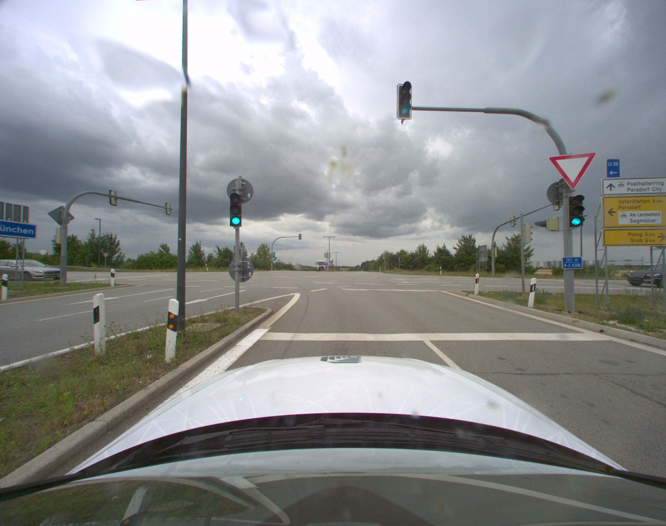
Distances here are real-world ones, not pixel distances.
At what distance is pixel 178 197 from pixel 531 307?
10.2 metres

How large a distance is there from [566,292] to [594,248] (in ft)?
20.2

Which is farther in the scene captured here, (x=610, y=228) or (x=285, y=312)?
(x=610, y=228)

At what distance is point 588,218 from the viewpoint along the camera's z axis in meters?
8.73

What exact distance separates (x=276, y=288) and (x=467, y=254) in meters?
37.7

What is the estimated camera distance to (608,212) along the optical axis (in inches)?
334

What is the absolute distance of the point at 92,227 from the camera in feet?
126

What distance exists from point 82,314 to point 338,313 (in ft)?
25.0

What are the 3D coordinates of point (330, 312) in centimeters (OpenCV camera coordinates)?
(-22, 155, 768)

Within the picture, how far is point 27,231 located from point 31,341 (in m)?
12.7

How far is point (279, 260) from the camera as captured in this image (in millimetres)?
58977

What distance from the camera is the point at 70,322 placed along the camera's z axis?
6.52m

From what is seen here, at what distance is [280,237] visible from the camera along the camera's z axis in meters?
44.4

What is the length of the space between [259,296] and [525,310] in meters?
9.86

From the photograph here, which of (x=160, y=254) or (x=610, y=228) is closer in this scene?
(x=610, y=228)

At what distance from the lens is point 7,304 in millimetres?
9148

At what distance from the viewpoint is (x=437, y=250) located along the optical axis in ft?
150

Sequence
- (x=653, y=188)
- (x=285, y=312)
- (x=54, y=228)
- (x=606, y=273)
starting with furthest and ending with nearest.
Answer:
(x=606, y=273) > (x=54, y=228) > (x=653, y=188) > (x=285, y=312)

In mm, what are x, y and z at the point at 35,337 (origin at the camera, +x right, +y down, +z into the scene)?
(-6277, 1563, 5168)

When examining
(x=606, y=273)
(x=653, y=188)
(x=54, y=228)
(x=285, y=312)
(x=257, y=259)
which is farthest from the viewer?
(x=257, y=259)

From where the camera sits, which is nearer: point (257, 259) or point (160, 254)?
point (160, 254)

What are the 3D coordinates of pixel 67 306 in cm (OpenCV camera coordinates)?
(-963, 158, 888)

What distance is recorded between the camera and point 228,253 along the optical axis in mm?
45970
